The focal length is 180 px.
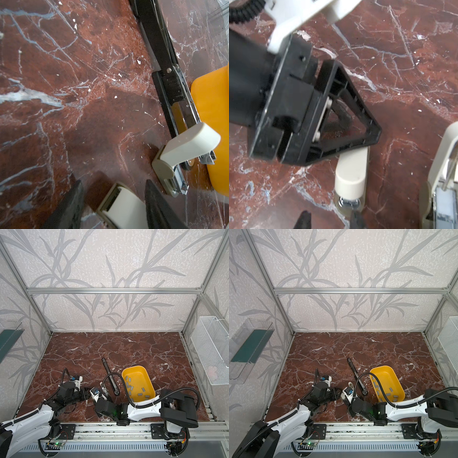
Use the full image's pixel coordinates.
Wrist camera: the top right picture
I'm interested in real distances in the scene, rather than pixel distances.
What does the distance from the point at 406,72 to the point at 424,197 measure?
0.149m

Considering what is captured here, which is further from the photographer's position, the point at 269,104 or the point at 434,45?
the point at 434,45

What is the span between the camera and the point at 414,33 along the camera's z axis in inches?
11.15

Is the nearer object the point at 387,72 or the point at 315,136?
the point at 315,136

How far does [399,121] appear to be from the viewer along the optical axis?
20.9cm

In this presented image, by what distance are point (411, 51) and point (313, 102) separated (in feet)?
0.698

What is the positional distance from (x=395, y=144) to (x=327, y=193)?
8.6 cm

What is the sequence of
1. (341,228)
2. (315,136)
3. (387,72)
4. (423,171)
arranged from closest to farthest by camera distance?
(315,136) → (341,228) → (423,171) → (387,72)

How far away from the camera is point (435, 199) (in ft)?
0.485

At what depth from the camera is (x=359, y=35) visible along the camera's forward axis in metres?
0.290

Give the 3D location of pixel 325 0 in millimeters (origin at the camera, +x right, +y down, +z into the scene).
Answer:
(-13, -73, 122)

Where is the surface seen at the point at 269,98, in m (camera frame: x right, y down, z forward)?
(-0.037, -0.007, 0.087)

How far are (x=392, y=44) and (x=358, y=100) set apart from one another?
7.01 inches

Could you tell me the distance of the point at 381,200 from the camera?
6.63 inches

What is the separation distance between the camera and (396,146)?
0.637 feet

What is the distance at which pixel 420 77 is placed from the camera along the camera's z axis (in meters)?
0.239

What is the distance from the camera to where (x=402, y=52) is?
0.867 ft

